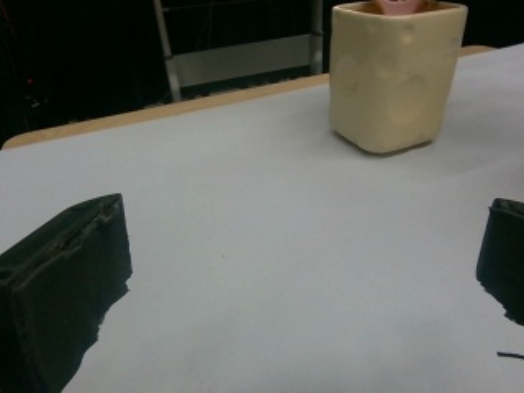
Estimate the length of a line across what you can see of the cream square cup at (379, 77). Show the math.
Physical size ≈ 9.9 cm
Edges: (329, 77), (452, 77)
Size in pixels = 452 − 329 = 123 px
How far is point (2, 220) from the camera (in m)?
0.26
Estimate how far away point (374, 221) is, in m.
0.24
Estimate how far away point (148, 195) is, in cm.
28.0
